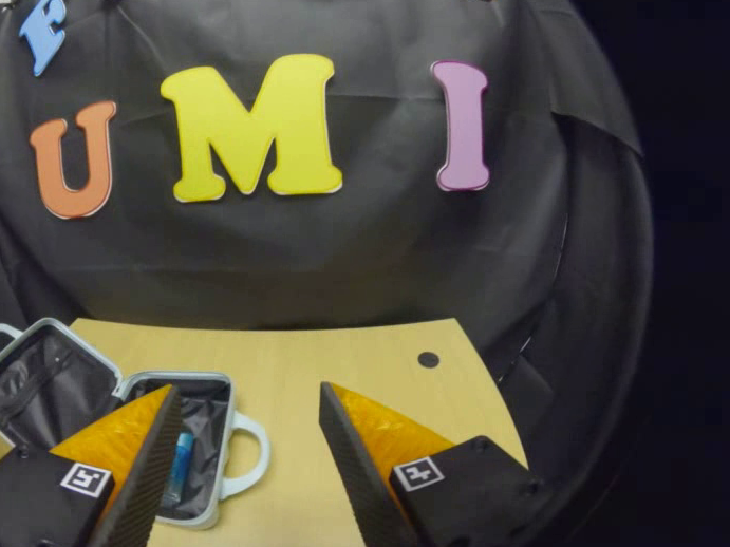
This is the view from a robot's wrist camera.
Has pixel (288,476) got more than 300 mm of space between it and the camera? Yes.
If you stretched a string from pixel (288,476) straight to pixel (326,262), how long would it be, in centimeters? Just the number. 50
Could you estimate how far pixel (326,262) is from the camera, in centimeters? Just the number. 73
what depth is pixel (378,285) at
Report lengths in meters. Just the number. 0.79
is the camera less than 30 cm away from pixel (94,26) No.
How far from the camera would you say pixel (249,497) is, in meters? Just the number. 0.39
